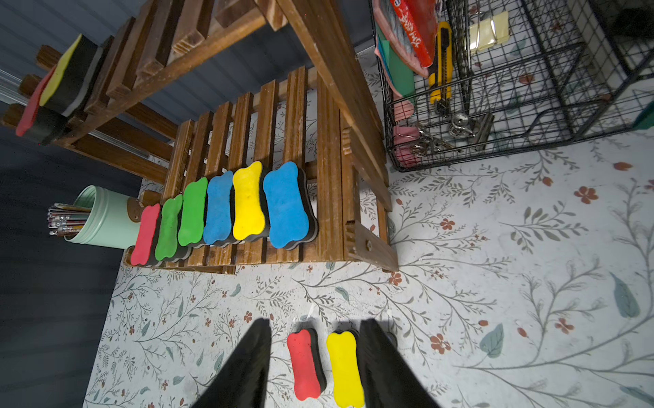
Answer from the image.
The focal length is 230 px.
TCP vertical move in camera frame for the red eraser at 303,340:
down
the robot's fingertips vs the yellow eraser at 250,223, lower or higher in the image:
lower
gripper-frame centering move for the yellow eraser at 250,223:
left 6.2 centimetres / down 2.6 centimetres
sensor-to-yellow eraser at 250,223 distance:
21.4 centimetres
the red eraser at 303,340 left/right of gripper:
left
